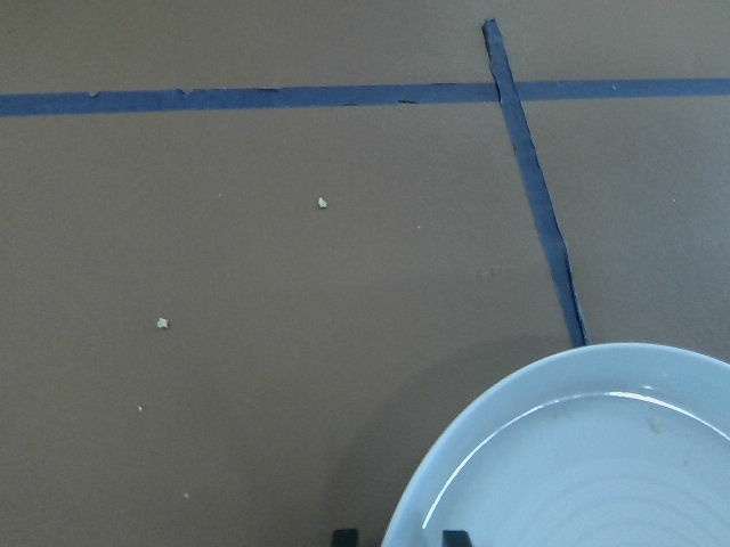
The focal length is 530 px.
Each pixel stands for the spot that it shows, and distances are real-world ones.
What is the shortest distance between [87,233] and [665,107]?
0.254 metres

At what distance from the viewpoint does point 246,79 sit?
0.215 m

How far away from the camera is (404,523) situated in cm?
15.6

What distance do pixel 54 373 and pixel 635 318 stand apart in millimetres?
208

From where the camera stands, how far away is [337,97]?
21.9 cm

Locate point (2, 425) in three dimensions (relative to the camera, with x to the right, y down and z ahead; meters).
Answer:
(-0.109, 0.045, 0.159)

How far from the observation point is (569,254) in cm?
21.2

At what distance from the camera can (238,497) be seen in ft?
0.535

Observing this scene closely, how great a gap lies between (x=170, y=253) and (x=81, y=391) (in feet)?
0.172

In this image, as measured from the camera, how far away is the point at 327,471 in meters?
0.170

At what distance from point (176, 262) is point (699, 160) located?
23.1cm

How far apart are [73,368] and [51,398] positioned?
0.034 ft

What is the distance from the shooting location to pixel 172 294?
18.1cm

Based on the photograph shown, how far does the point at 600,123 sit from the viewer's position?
0.782ft

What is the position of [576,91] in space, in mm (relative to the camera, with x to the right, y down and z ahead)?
(96, -85, 243)

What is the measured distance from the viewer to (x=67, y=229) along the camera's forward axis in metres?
0.183

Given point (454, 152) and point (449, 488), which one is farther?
point (454, 152)

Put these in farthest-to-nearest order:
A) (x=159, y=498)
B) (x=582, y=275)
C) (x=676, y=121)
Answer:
(x=676, y=121) → (x=582, y=275) → (x=159, y=498)

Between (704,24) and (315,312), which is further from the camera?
(704,24)

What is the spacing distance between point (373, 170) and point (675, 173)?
0.137m

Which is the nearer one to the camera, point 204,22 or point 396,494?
point 396,494

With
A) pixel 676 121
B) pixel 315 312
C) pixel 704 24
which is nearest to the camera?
pixel 315 312

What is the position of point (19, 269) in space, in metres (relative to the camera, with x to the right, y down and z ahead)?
(-0.115, -0.002, 0.175)
